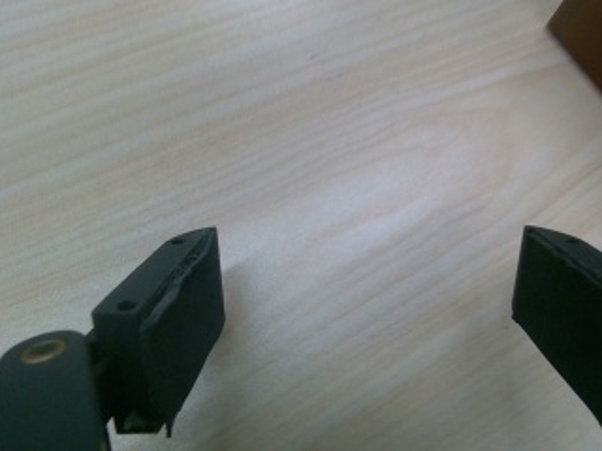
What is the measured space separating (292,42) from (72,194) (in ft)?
0.289

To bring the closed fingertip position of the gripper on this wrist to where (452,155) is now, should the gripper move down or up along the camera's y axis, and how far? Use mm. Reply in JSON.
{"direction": "up", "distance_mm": 31}

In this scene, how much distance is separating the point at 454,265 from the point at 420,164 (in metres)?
0.034

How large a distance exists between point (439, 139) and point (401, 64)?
32 mm

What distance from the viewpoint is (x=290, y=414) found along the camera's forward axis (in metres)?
0.107

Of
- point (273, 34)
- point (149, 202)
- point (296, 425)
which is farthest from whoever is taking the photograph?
point (273, 34)

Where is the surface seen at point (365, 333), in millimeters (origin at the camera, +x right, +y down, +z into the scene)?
(18, 30, 114)

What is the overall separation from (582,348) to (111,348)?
8.0 cm

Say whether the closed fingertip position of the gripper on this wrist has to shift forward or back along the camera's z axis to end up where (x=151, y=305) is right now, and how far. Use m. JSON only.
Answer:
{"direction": "back", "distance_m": 0.046}

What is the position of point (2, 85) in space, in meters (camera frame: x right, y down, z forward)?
(-0.097, -0.046, 0.140)

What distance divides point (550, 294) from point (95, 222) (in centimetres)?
12.1

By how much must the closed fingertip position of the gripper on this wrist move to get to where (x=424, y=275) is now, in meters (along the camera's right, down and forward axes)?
(0.019, 0.007, 0.006)

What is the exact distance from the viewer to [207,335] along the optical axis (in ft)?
0.279

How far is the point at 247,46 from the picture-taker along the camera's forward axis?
14.5cm

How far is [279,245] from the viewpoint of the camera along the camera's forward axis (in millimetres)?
122

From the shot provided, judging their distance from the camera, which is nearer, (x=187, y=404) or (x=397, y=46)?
(x=187, y=404)

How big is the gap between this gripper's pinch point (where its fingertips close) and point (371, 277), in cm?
1.0

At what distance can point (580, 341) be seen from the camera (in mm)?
71

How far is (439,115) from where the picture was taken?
0.136 meters

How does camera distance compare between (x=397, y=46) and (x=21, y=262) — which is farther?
(x=397, y=46)

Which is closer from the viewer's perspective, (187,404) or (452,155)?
(187,404)

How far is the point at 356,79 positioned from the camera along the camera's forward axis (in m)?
0.141

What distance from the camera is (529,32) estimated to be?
14.8 cm

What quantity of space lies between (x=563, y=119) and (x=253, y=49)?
11.1 cm

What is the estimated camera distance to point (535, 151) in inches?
5.18

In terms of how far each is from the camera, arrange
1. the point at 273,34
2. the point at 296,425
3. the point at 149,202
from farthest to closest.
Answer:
the point at 273,34, the point at 149,202, the point at 296,425

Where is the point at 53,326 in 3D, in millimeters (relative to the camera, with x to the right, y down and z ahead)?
(-67, 27, 115)
